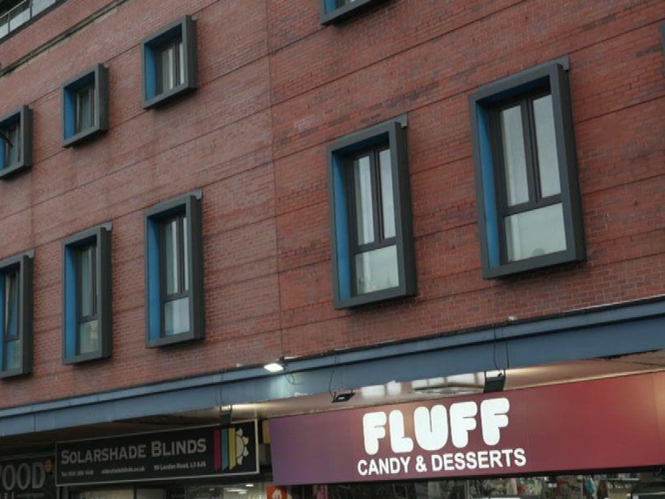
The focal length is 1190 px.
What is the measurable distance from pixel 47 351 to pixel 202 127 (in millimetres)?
5604

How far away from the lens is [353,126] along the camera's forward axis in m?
17.2

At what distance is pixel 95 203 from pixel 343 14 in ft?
21.5

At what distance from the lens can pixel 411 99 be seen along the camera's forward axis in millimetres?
16538

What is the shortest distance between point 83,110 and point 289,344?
7.87 metres

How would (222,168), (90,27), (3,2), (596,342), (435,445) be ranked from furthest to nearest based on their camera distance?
(3,2) > (90,27) > (222,168) > (435,445) > (596,342)

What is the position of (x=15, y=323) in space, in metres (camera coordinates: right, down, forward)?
(-6.28, 1.47, 23.10)

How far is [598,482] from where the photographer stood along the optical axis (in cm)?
1524

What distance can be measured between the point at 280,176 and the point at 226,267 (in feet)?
5.73

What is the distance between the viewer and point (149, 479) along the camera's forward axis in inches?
811

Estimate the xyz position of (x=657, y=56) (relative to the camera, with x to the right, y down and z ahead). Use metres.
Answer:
(3.60, -2.17, 14.17)

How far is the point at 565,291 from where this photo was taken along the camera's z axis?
47.6 ft

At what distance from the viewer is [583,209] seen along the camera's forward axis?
1457cm

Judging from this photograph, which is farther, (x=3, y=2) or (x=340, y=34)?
(x=3, y=2)

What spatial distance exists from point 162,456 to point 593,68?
10.1 metres

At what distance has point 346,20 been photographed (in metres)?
17.6

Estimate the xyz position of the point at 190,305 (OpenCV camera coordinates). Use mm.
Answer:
(-2264, 902, 18936)

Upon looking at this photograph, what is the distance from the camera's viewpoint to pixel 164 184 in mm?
20126

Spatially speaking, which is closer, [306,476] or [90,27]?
[306,476]

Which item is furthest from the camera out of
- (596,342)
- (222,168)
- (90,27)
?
(90,27)

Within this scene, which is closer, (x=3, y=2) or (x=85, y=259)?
(x=85, y=259)

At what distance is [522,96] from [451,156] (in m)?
1.16

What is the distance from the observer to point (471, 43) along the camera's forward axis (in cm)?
1595
